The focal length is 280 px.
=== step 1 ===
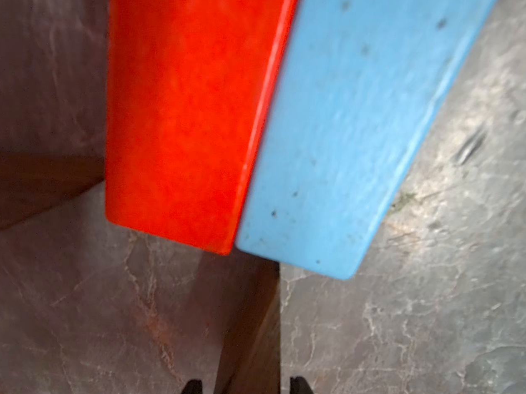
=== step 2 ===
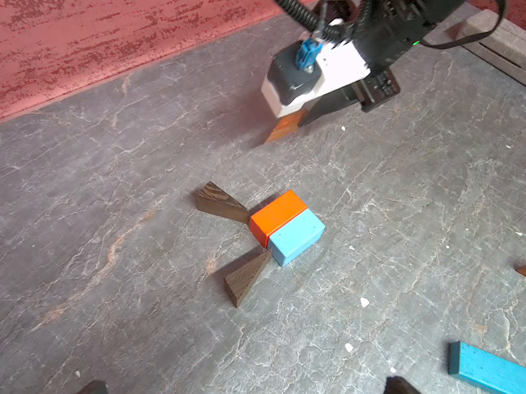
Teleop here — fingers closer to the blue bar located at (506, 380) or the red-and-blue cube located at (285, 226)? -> The red-and-blue cube.
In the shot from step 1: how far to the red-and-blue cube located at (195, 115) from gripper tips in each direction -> Left by 0.009 m / up by 0.083 m / back by 0.007 m.
